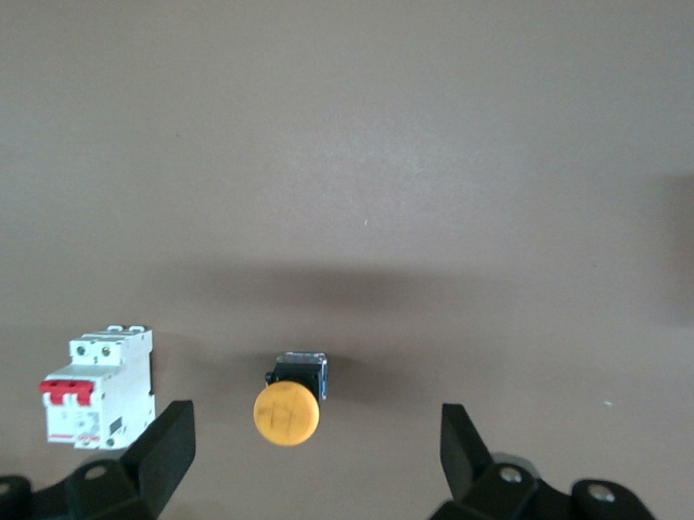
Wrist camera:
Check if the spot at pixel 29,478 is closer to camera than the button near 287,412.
No
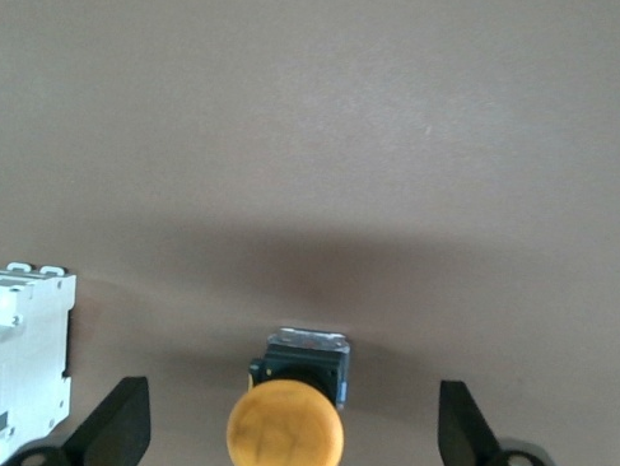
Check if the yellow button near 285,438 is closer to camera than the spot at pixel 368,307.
Yes
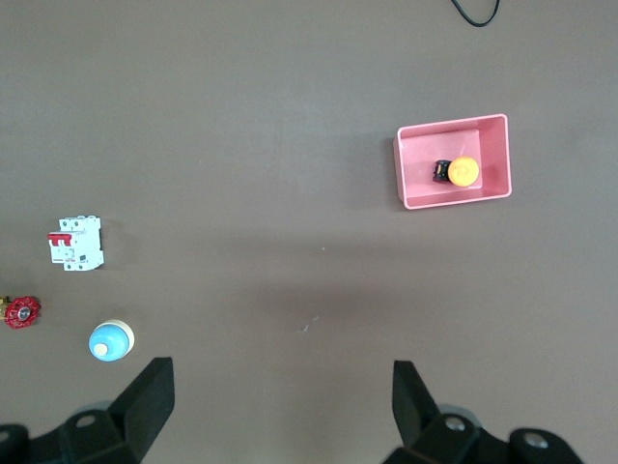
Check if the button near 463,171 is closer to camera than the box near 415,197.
Yes
